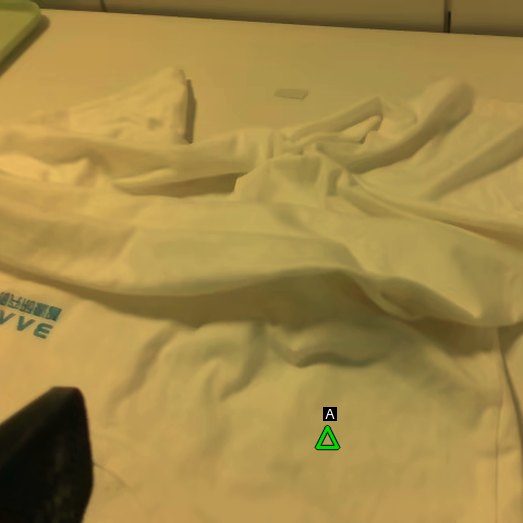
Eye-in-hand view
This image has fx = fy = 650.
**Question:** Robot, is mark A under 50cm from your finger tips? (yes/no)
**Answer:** Yes

